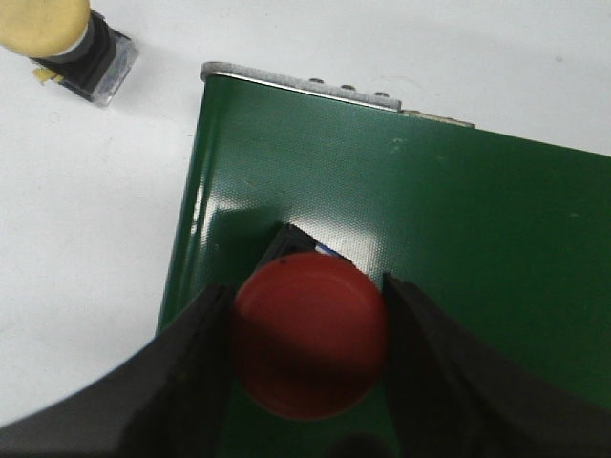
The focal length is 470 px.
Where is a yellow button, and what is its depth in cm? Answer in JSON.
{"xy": [67, 43], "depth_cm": 18.0}
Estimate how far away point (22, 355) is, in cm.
23.6
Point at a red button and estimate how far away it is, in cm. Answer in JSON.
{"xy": [307, 346], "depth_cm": 11.1}
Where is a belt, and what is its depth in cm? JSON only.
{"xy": [430, 248], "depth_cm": 19.1}
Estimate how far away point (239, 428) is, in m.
0.18
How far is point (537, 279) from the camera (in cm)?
19.6
